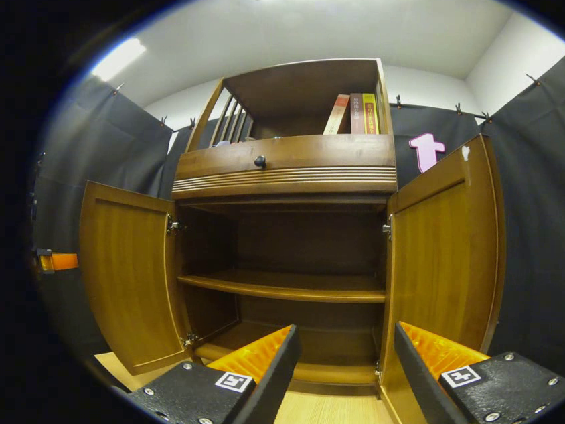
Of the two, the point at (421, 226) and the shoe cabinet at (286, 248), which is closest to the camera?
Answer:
The point at (421, 226), by the look of it.
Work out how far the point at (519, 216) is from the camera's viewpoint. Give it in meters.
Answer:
It's 0.520 m away.
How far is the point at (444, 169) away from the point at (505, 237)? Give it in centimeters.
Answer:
My estimate is 10.9 cm.
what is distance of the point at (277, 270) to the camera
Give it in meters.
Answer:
Around 0.827 m.
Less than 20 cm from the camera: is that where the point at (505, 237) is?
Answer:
Yes.
